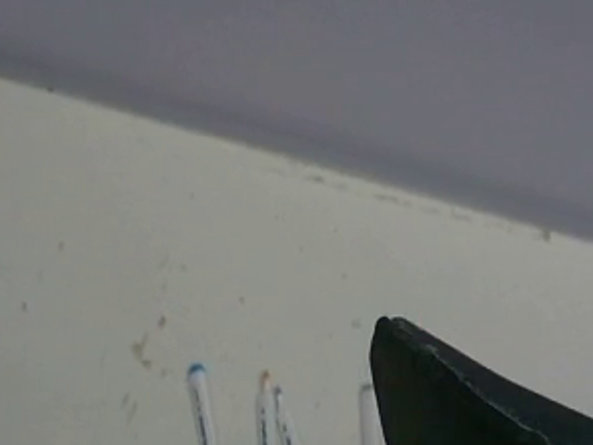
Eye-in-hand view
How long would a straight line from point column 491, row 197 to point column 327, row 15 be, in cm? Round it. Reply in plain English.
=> Measured in 3D, the distance from point column 491, row 197 to point column 327, row 15 is 27cm.
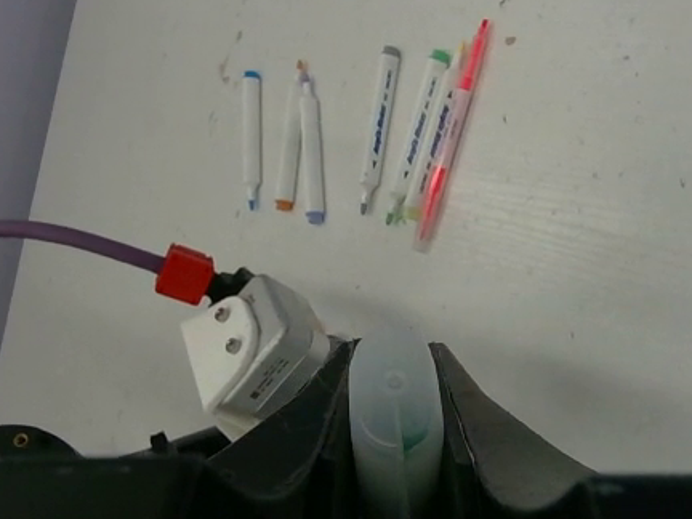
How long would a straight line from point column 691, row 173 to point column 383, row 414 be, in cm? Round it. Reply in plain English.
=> Measured in 3D, the distance from point column 691, row 173 to point column 383, row 414 is 26cm.
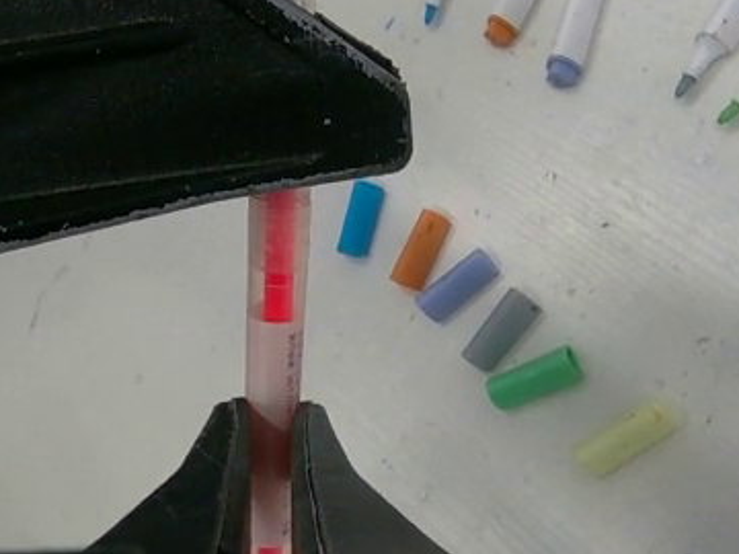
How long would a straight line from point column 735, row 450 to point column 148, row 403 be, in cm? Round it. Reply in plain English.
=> Measured in 3D, the distance from point column 735, row 450 to point column 148, row 403 is 25cm.
